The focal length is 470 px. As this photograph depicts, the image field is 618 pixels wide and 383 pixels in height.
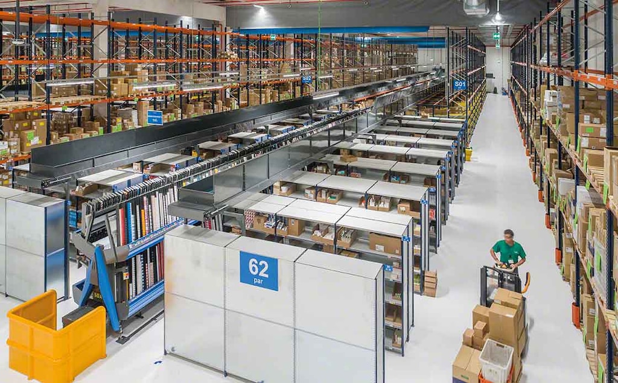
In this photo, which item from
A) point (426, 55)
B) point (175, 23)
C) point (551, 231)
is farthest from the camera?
point (426, 55)

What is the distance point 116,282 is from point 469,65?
73.1 ft

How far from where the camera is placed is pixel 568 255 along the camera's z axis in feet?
24.3

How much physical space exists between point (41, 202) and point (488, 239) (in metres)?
7.80

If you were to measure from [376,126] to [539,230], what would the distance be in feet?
17.6

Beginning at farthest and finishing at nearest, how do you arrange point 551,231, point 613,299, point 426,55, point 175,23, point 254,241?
point 426,55, point 175,23, point 551,231, point 254,241, point 613,299

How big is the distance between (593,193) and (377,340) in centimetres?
349

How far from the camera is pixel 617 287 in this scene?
3934mm

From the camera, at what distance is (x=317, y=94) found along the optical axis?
859 centimetres

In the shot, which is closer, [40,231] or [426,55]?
[40,231]

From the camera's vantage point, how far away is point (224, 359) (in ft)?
16.9

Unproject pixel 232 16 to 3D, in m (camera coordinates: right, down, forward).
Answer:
(-2.78, -6.32, 17.05)

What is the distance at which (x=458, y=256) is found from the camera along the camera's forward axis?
8.45m

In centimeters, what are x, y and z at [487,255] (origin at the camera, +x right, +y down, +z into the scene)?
(322, 116, 852)

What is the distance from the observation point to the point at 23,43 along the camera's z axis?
8352 millimetres

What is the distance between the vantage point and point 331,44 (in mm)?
19250

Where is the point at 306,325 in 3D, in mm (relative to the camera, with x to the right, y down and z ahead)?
(-27, 1325, 4664)

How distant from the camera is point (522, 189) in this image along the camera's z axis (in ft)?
42.2

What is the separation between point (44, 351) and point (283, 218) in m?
3.43

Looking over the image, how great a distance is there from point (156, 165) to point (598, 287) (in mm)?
7986

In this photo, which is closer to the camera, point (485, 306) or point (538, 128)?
point (485, 306)

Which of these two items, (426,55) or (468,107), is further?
(426,55)

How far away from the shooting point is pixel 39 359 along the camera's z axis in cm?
496
